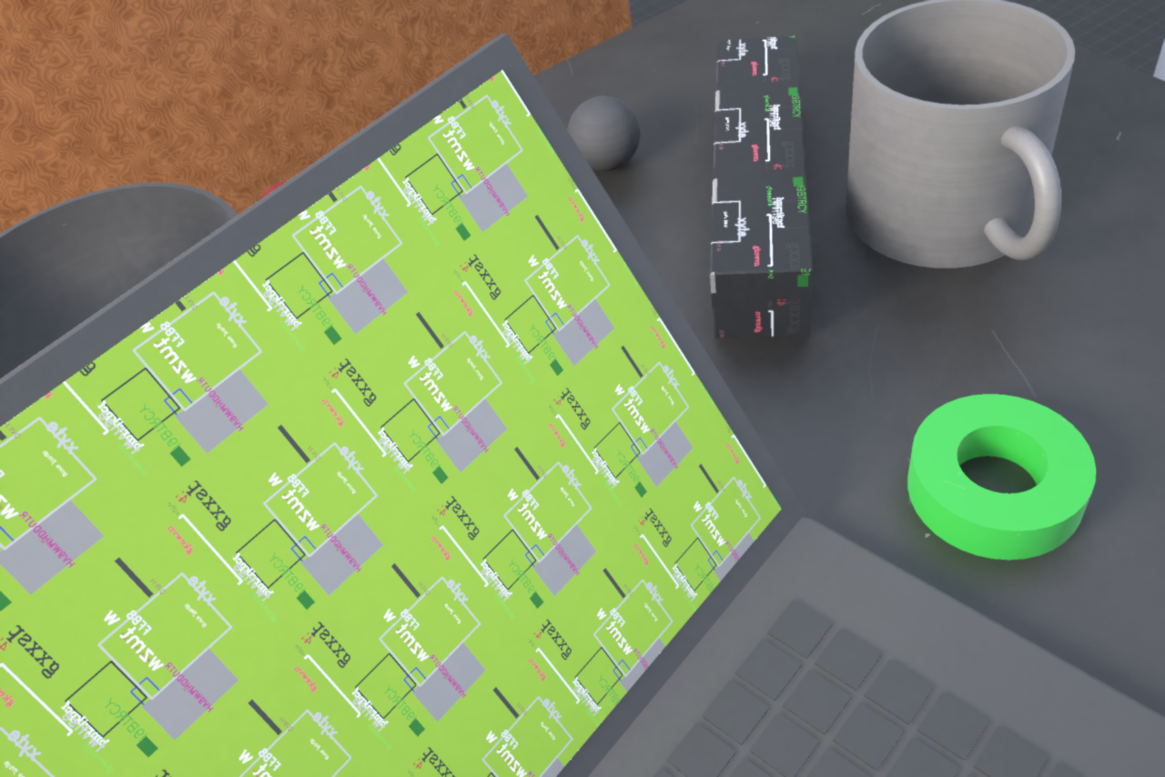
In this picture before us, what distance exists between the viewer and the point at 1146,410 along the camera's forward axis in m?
0.408

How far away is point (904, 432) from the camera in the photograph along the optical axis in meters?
0.418

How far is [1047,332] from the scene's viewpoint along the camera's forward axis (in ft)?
1.451

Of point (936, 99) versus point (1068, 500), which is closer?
point (1068, 500)

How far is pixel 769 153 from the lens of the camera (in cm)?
48.8

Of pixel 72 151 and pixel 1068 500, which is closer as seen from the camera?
pixel 1068 500

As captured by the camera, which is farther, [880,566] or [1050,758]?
[880,566]

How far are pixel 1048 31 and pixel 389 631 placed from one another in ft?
1.247

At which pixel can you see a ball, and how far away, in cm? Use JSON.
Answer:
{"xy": [605, 132], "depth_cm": 53.5}

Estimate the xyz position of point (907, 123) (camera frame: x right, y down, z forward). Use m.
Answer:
(0.138, -0.112, 0.430)

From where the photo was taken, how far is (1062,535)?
14.49 inches

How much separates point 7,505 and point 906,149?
36.5cm

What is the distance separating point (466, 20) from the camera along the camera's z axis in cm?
91.1

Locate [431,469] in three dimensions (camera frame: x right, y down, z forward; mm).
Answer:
(-45, 24, 302)

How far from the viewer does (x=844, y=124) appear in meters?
0.563

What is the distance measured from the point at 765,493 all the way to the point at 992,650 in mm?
91

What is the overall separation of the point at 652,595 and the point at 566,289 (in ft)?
0.352

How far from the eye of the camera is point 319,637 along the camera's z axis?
28.3cm
